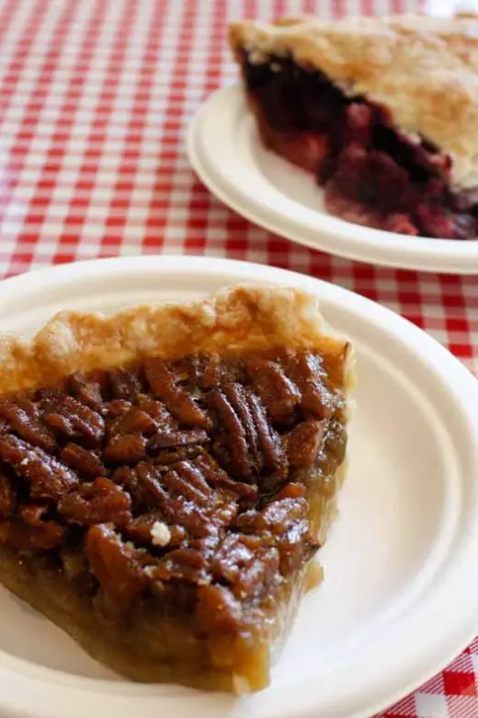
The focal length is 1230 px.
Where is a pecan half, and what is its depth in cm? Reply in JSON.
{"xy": [116, 568], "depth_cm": 31.1}
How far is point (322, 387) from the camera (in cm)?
36.8
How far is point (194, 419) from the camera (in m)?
0.351
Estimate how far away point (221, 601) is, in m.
0.302
